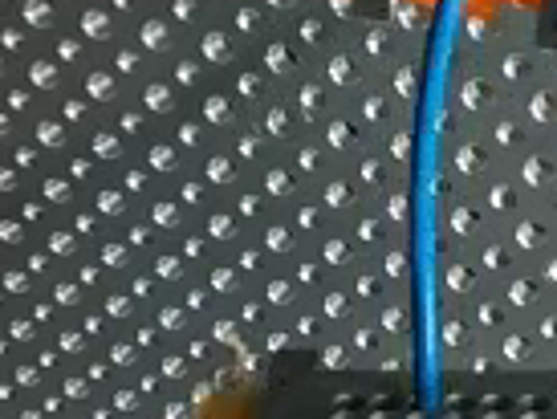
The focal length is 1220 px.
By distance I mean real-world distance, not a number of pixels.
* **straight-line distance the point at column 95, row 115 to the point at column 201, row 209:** 4.4 centimetres.
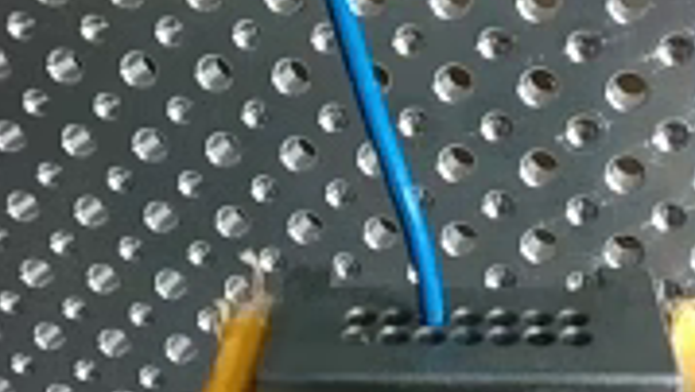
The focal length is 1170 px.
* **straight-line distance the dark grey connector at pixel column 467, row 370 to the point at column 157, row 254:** 21.4 centimetres.
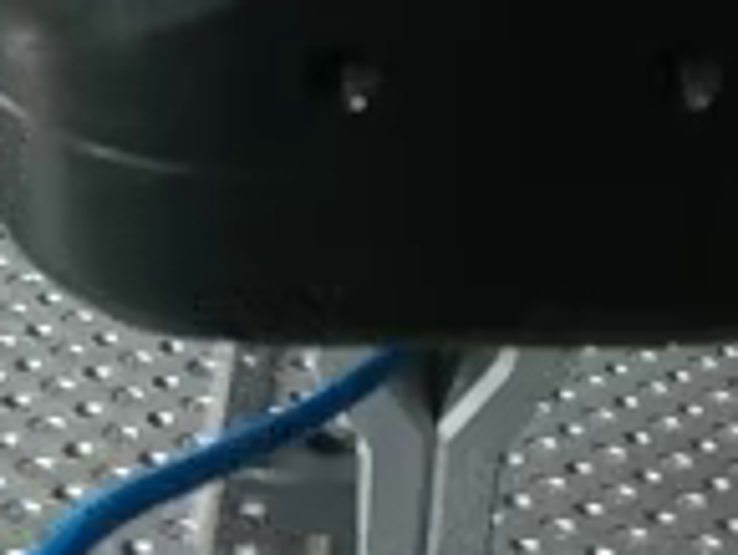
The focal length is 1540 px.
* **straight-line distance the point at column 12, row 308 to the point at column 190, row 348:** 5.7 centimetres.
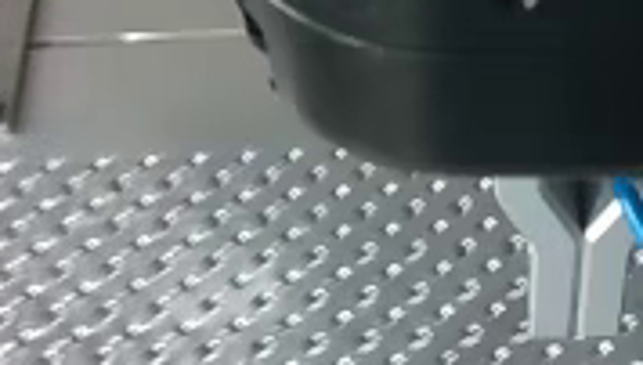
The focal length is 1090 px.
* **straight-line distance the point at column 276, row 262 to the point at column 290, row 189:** 3.5 centimetres.
